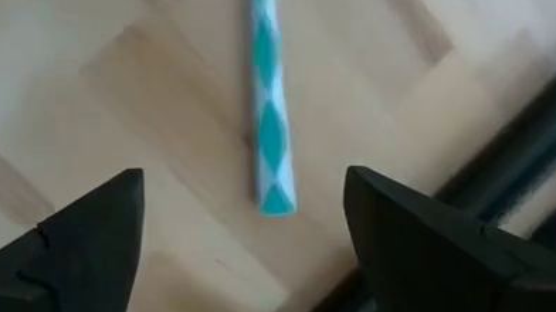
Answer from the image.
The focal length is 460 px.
closer to fingertips, the black frame rail at column 555, row 158 vs the teal-and-white handle at column 267, row 87 = the teal-and-white handle
